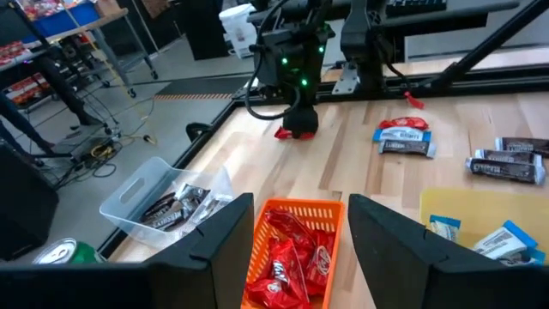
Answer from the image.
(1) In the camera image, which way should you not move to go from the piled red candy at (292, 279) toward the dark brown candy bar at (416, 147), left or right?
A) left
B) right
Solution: A
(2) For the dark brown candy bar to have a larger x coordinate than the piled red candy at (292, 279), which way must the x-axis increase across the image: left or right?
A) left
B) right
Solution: B
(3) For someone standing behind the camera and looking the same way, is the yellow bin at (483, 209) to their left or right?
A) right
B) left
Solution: A
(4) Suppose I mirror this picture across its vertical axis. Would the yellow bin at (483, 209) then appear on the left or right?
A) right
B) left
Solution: B
